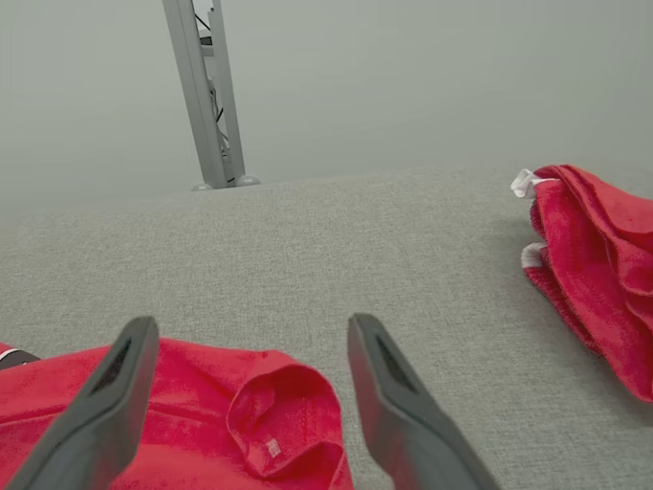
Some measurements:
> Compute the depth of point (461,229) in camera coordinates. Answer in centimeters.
Along the camera's viewing axis, point (461,229) is 34.5 centimeters out.
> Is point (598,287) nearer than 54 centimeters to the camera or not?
yes
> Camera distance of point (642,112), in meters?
The depth of point (642,112) is 0.735 meters.
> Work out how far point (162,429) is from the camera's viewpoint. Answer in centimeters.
From where the picture was taken, point (162,429) is about 17.2 centimeters away.
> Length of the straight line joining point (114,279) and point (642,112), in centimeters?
The 3D distance between point (114,279) and point (642,112) comes to 74.7 centimeters.
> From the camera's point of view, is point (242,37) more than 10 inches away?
yes
